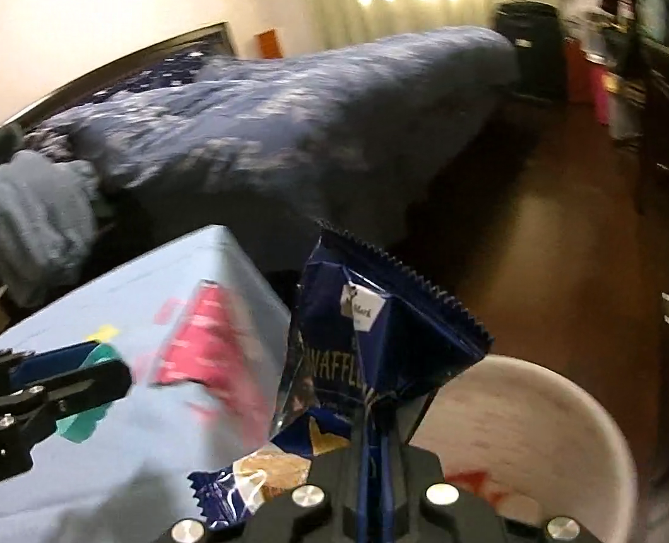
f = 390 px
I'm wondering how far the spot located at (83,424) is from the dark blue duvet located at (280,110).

Straight line: 58.4 centimetres.

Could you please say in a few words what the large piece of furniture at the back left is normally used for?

Sleeping and resting

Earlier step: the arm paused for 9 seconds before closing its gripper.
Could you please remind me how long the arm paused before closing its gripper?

The arm paused for 9 seconds.

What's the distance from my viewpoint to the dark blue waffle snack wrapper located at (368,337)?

About 11.5 centimetres from the camera.

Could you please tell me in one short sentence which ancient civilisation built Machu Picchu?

Machu Picchu was built by the Inca.

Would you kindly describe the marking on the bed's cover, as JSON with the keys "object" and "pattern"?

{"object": "bed cover", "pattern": "pale patches on blue"}

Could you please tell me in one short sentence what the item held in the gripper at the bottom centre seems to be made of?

It seems to be made of thin, shiny plastic or foil film.

